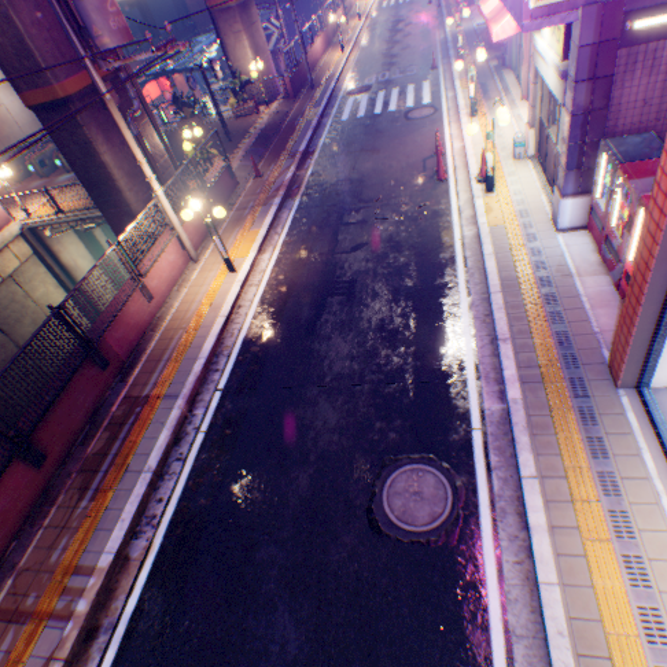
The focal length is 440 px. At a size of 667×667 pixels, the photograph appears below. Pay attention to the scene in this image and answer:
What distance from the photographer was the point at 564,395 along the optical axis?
23.4 feet

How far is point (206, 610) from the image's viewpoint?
6399mm

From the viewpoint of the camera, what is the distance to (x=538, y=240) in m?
10.1

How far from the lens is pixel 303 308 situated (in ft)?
35.3

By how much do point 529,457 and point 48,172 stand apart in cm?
2666

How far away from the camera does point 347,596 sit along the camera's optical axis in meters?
6.07

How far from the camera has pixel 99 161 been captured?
1243 cm

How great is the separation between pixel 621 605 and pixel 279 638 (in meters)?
4.19

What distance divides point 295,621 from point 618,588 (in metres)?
4.02

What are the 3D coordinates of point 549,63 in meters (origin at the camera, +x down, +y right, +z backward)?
(-5.74, 4.60, -9.09)

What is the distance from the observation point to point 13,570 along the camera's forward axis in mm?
7365

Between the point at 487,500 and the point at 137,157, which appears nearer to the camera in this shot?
the point at 487,500

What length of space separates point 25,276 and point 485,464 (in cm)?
2085

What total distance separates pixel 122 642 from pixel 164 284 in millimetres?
8176

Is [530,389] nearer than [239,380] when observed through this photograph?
Yes

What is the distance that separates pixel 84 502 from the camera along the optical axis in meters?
7.98

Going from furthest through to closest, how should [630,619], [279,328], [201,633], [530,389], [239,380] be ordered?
[279,328] → [239,380] → [530,389] → [201,633] → [630,619]

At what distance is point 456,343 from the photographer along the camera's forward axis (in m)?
8.74

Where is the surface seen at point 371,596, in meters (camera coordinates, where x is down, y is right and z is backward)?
(3.51, 0.51, -5.99)

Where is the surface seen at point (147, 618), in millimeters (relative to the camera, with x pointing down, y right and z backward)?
(4103, -2681, -6522)

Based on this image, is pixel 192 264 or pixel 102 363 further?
pixel 192 264

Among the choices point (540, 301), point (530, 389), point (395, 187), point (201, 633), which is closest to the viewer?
point (201, 633)

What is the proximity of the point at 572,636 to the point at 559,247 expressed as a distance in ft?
24.6
